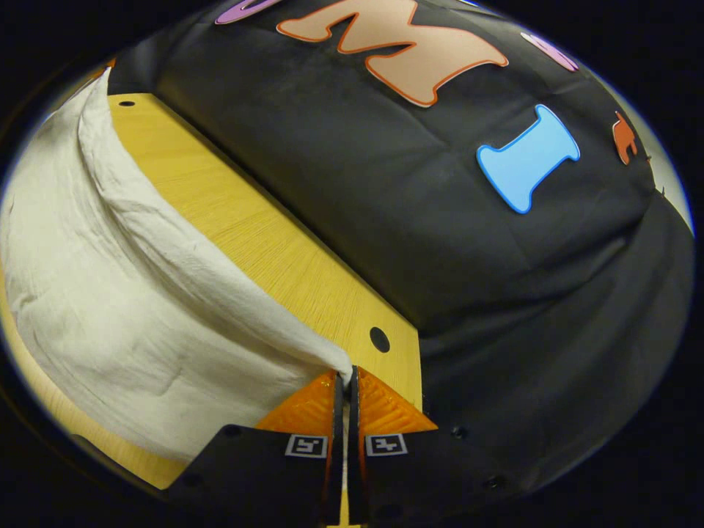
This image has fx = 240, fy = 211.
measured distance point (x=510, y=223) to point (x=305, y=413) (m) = 0.546
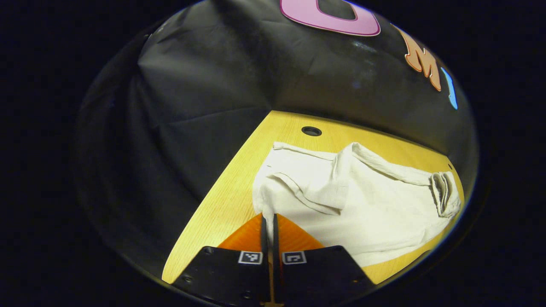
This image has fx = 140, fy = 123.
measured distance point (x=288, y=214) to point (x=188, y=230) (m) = 0.126
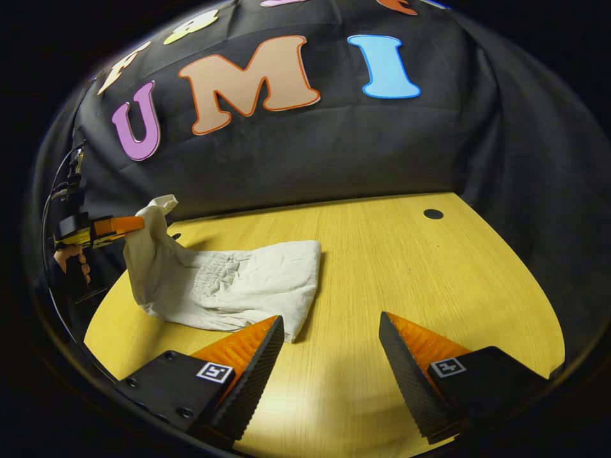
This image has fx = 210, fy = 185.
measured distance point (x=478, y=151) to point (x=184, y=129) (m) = 0.959
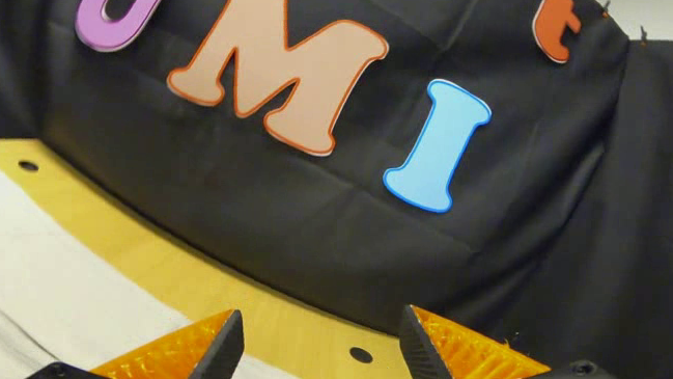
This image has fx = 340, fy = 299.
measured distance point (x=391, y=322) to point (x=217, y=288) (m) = 0.459
